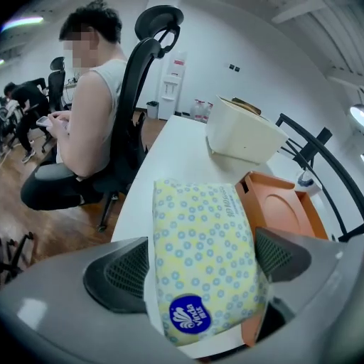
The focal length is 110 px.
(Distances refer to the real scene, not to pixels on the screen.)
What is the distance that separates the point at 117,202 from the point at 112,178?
448 mm

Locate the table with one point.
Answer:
(177,158)

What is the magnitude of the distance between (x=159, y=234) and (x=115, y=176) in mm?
509

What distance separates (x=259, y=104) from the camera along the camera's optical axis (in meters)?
1.51

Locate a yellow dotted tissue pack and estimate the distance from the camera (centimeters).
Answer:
(205,264), 5.5 centimeters

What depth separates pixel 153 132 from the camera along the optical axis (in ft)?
5.25

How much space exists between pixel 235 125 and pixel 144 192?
222 millimetres

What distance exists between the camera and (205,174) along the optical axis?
227mm

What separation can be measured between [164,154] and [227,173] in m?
0.15

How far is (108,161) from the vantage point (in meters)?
0.42

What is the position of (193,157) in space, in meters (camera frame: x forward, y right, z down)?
(0.254, 0.026, -0.059)

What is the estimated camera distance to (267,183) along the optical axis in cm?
13.8

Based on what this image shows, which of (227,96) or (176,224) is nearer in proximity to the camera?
(176,224)

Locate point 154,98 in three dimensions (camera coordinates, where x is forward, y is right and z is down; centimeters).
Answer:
(179.1, -58.7, -161.9)

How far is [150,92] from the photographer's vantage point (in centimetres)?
171.2

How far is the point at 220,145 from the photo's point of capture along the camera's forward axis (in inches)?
9.57

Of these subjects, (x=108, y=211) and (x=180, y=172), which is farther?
(x=108, y=211)

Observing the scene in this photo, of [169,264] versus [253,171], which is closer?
[169,264]

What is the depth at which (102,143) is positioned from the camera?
323mm
